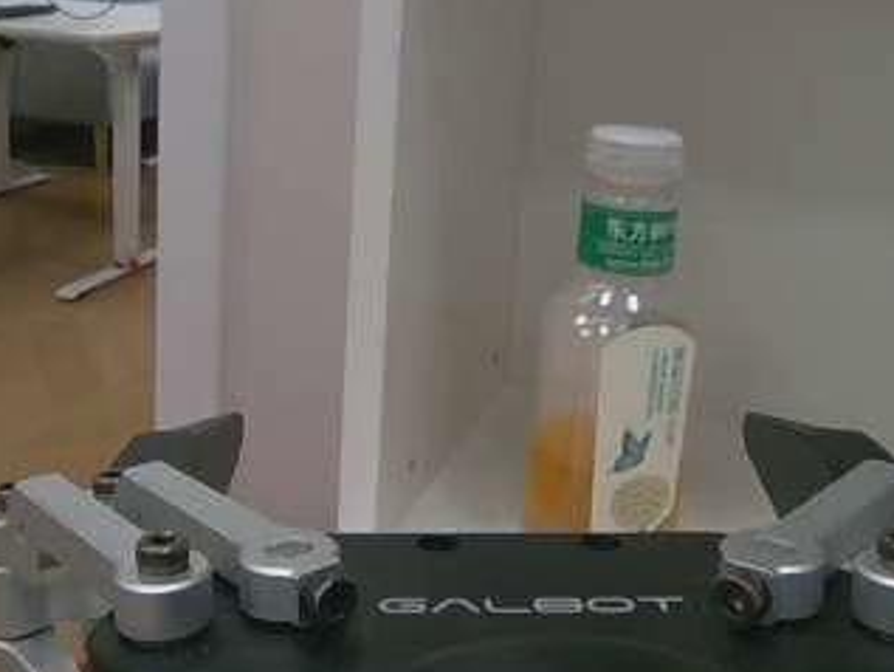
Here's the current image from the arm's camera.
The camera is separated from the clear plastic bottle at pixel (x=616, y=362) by 45.0cm.
